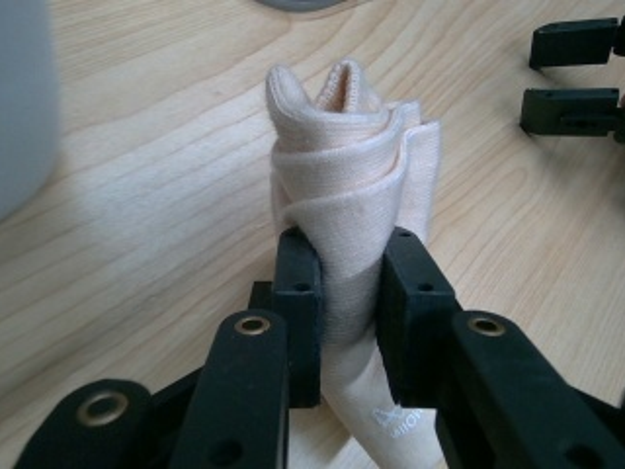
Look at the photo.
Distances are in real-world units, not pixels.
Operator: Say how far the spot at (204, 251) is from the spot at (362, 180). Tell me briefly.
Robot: ~2.7 inches
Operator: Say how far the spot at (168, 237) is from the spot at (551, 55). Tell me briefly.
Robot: ~9.4 inches
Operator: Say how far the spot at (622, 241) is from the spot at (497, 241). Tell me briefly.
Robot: ~3.6 inches
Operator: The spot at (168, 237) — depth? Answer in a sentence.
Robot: The depth is 5.2 inches.
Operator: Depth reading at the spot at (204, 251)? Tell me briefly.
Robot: 5.3 inches, roughly.
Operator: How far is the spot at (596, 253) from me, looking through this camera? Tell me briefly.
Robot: 8.4 inches.
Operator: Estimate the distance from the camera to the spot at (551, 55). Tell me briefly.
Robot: Roughly 9.7 inches from the viewpoint.
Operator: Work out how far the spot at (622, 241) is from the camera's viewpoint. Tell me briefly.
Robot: 8.9 inches from the camera.
